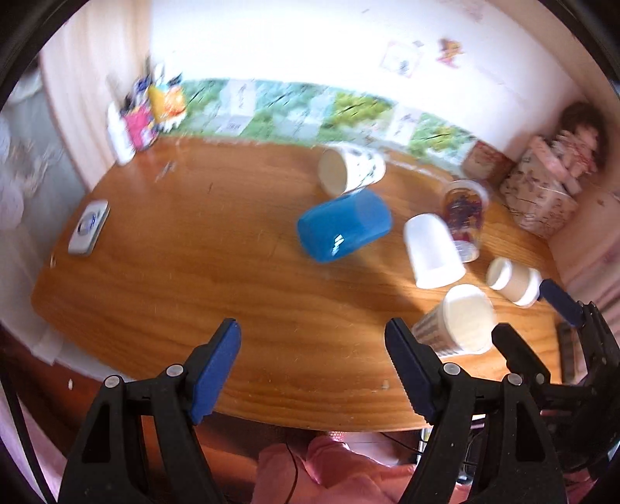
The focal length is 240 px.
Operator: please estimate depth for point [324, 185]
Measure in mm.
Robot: Approx. 355 millimeters
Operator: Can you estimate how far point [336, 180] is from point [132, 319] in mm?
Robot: Approx. 325 millimeters
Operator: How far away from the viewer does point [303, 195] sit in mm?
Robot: Approx. 342 millimeters
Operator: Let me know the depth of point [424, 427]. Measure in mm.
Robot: Approx. 195 millimeters
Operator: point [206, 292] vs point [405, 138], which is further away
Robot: Point [405, 138]
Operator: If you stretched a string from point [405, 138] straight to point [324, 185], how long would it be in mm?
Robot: Approx. 274 millimeters
